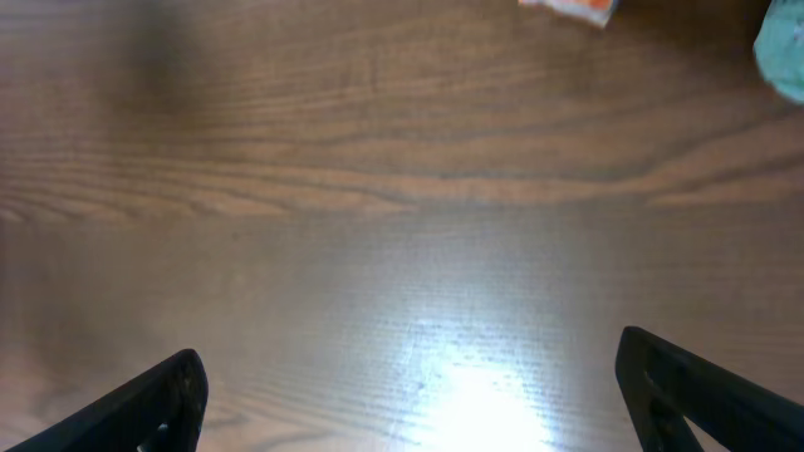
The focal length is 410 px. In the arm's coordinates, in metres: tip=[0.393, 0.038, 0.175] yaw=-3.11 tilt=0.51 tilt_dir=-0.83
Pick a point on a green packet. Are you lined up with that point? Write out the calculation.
Green packet: pixel (780, 39)
Spot straight below the gripper: (494, 264)
Offset right in the picture: about 0.128 m
Offset up in the picture: about 0.114 m
Picture right, in the arm's axes = (cos(yaw), sin(yaw)) = (cos(-3.11), sin(-3.11)) = (-1.000, -0.032)
Picture up, in the arm's axes = (-sin(yaw), cos(yaw)) = (0.032, -1.000)
Move = offset right * picture right + offset up * picture up = 0.128 * (-1.000, -0.032) + 0.114 * (0.032, -1.000) = (-0.124, -0.118) m
Goal = tip + move = (0.393, 0.038) + (-0.124, -0.118) = (0.269, -0.080) m
Distance to move = sqrt((-0.124)^2 + (-0.118)^2) = 0.171 m
Lined up (within 0.02 m)? 0.171 >= 0.02, so no
